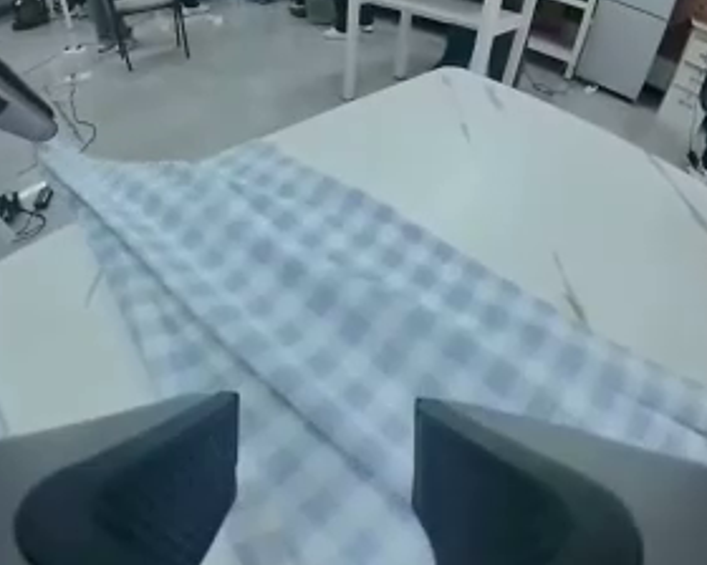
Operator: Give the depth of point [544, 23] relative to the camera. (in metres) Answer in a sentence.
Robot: It's 2.56 m away.
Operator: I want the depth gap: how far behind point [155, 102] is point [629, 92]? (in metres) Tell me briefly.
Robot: Close to 0.46 m.
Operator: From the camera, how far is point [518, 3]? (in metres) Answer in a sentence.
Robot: Point [518, 3] sits about 1.51 m away.
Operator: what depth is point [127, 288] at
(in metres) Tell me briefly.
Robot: Somewhere near 0.18 m.
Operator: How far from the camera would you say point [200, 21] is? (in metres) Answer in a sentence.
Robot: It's 2.80 m away.
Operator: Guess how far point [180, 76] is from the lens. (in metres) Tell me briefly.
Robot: Depth: 2.05 m.
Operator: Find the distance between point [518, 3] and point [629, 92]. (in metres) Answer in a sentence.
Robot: I get 1.47 m.
